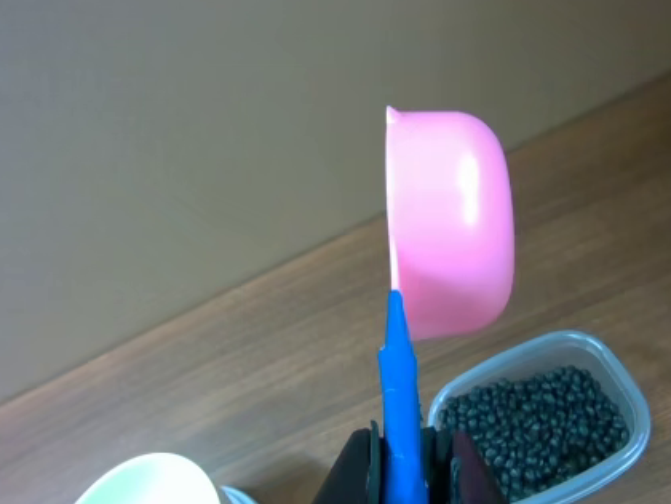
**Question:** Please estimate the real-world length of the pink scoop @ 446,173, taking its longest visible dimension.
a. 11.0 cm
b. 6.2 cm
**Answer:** b

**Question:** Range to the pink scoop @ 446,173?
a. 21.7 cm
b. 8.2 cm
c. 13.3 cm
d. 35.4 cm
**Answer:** c

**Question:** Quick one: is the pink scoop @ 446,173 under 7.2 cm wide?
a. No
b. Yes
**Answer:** b

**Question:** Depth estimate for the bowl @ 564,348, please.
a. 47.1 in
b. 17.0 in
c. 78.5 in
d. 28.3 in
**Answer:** b

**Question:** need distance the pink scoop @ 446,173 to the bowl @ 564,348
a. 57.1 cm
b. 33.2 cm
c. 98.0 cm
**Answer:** b

